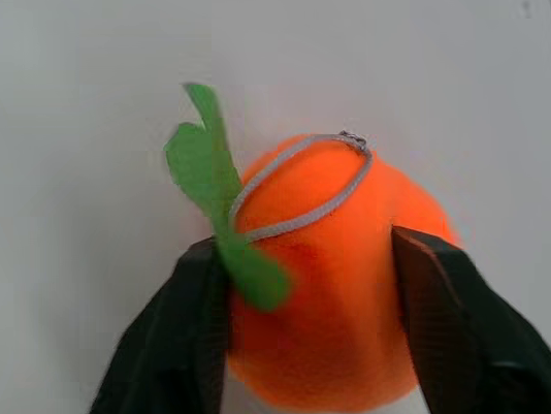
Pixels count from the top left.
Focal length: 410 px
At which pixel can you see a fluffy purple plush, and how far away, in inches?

not in view

Give a pixel on an orange plush, and its distance along the optical axis in inches.

(331, 283), 3.2 inches

I need the actual distance from point (355, 272) to point (284, 188), not the on-screen one. Report lengths in inches.

0.9 inches

